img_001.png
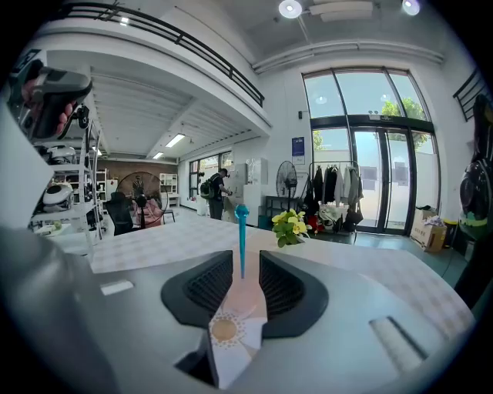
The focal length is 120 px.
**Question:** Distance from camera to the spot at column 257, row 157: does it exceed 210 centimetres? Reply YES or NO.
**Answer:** YES

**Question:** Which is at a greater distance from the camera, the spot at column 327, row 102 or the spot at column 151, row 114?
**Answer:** the spot at column 327, row 102

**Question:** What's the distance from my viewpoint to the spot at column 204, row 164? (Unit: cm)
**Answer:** 505 centimetres

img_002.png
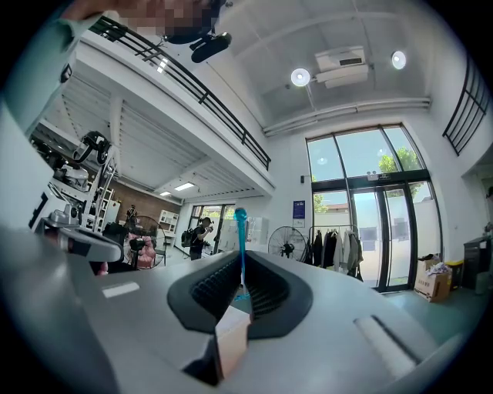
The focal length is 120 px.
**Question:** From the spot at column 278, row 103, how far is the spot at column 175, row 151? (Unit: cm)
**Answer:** 398 centimetres

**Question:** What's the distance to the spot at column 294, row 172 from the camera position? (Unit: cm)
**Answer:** 321 centimetres

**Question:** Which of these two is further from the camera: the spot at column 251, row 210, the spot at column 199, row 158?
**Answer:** the spot at column 251, row 210

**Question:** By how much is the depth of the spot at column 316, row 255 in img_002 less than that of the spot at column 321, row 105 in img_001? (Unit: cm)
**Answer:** 32 centimetres

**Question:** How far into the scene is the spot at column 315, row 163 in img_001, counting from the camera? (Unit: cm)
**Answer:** 244 centimetres

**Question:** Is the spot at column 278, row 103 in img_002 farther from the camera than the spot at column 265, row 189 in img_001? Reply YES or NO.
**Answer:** YES

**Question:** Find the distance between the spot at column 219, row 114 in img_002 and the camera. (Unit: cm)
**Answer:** 222 centimetres

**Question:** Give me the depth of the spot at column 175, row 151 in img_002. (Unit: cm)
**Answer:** 226 centimetres

